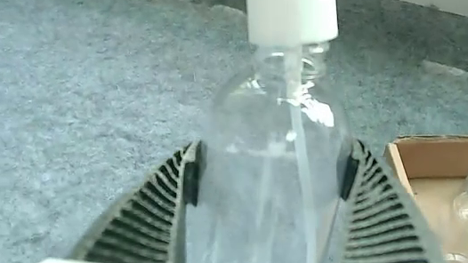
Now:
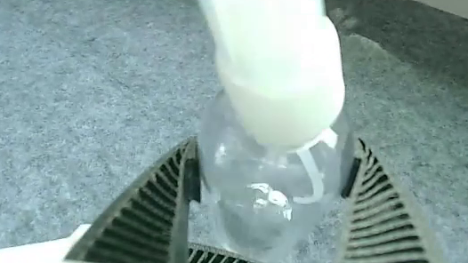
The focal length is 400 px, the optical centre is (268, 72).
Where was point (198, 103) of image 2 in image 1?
[52, 89]
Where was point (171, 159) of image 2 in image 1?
on the gripper
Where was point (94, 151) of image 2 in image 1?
out of view
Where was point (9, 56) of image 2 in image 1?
out of view
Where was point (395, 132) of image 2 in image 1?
hidden
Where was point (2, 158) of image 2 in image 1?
out of view
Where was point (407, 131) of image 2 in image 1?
hidden
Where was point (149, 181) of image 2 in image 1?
on the gripper
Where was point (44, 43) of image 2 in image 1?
out of view
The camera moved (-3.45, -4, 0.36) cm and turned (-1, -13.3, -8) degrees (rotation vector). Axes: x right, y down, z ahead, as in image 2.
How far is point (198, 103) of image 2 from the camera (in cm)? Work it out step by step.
In image 1: (52, 89)
Lens distortion: small
Corrected for the turn = (52, 89) rotated by (1, 13.3, 8) degrees = (160, 59)
Shift in y = 59 - 103 = -44 px
Pixels from centre = 59 - 72 = -13 px
Depth = (focal length * move down - pixels from centre * move ahead) / shift = (400 * (-4) - (-13) * 0.36) / (-44) = (-1600 - (-4.68)) / (-44) = -1595.32 / (-44) = 36.3 cm
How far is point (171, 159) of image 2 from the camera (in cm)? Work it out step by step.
In image 1: it moves with the camera, so can't triangulate
Depth ~ 10.9 cm
